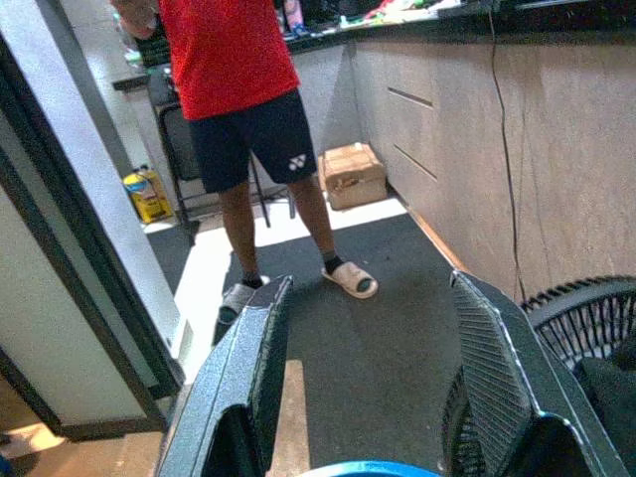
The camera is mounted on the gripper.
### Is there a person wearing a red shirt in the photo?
Yes, there is.

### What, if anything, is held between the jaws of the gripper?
The jaws are open and nothing appears to be held between them.

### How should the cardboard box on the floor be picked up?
It should be supported from beneath and lifted gently, in case its contents are heavy or the cardboard is weak.

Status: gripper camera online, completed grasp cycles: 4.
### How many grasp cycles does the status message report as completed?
The status message reports 4 completed grasp cycles.

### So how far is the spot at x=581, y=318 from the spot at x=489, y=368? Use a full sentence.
As the crow flies, the spot at x=581, y=318 to the spot at x=489, y=368 is 35.3 centimeters.

